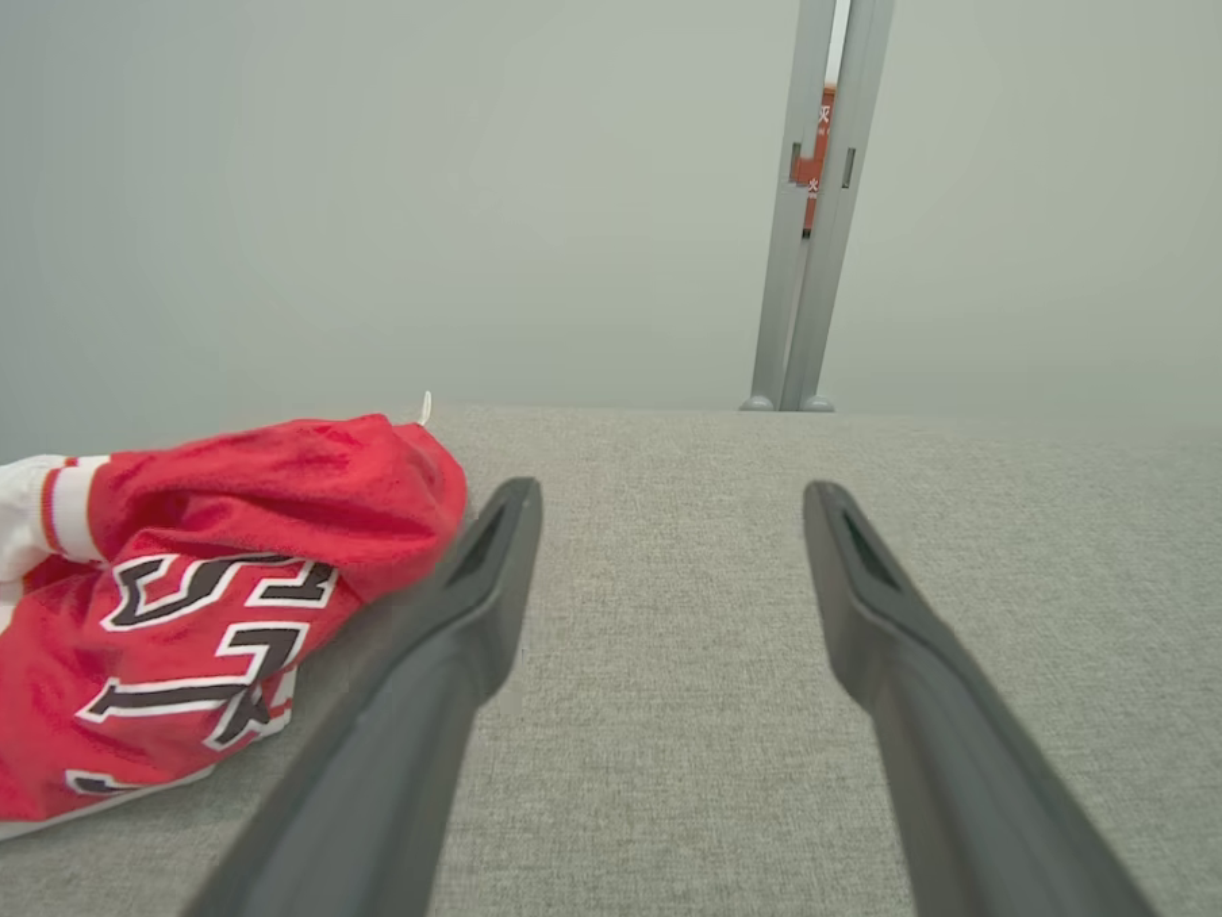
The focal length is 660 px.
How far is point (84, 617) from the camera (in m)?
0.193
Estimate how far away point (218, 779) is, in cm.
19.4
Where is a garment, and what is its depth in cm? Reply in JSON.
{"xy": [143, 579], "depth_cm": 18.0}
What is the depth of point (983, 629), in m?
0.256
